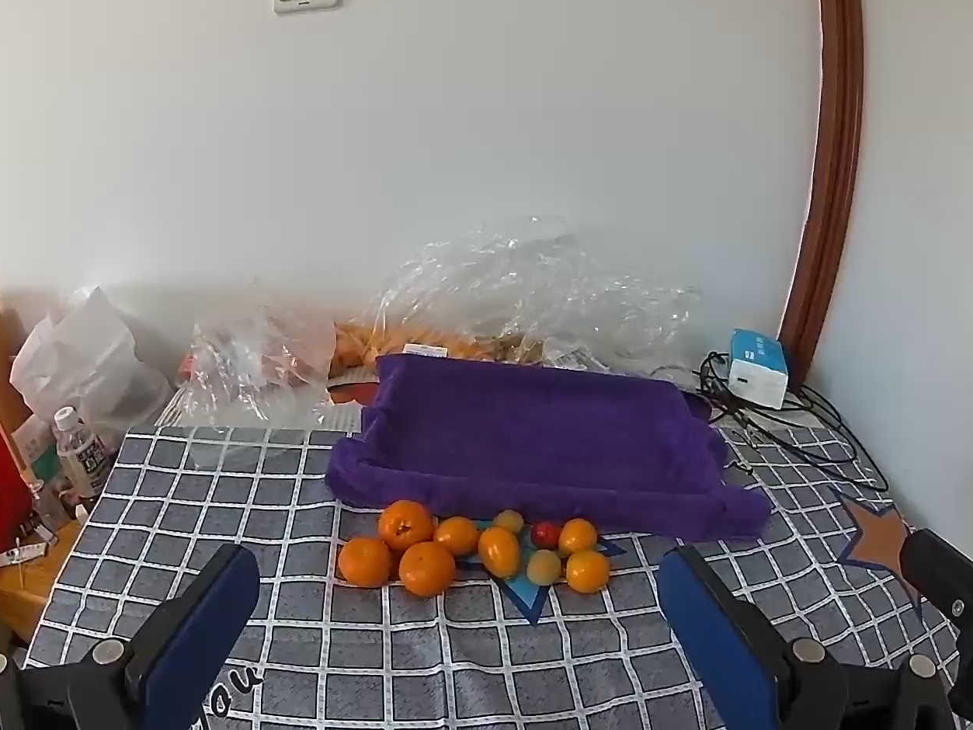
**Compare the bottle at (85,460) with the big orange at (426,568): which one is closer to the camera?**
the big orange

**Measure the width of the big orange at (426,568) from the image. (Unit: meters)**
approx. 0.040 meters

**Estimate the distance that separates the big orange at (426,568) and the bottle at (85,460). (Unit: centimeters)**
approx. 45.0 centimeters

